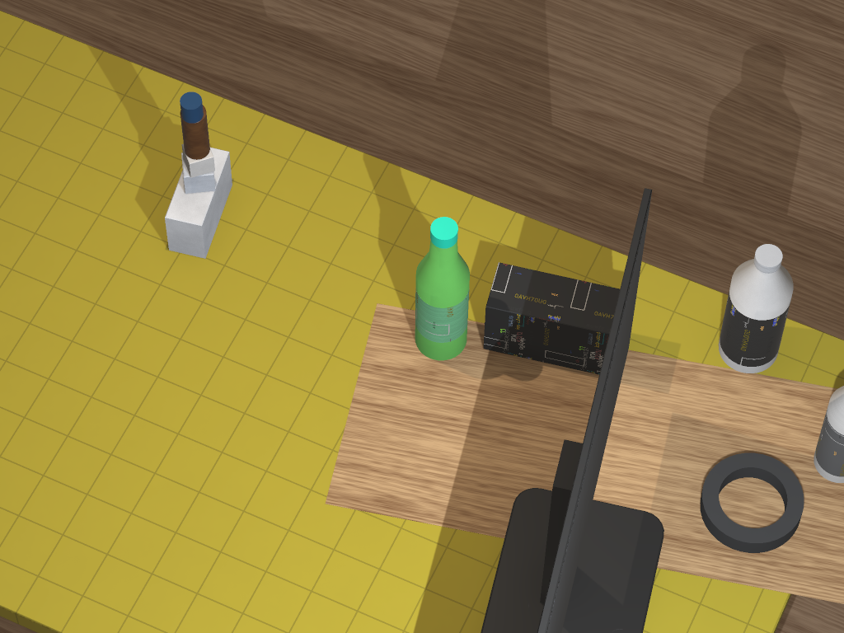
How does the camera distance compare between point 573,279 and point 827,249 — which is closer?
point 573,279

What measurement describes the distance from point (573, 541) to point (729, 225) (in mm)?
1542

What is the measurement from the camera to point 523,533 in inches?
115.65

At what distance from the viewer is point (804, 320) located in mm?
3957

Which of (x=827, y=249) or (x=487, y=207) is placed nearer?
(x=487, y=207)

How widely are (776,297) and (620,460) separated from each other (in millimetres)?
255

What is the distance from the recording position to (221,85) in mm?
4172

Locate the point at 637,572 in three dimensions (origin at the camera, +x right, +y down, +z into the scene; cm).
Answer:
(23.6, 28.0, 291.4)

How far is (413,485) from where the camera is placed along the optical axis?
2979 mm

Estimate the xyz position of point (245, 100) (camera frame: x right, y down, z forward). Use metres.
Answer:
(-0.276, -0.336, 4.156)

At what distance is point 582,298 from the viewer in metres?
3.00

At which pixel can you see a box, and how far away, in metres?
(549, 318), 2.984 metres

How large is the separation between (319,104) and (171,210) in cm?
110.0

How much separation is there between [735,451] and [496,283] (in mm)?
329

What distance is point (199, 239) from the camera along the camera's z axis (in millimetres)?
3099

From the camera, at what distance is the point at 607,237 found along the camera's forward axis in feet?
13.22

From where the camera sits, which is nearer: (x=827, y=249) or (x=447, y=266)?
(x=447, y=266)

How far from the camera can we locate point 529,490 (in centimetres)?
296.5
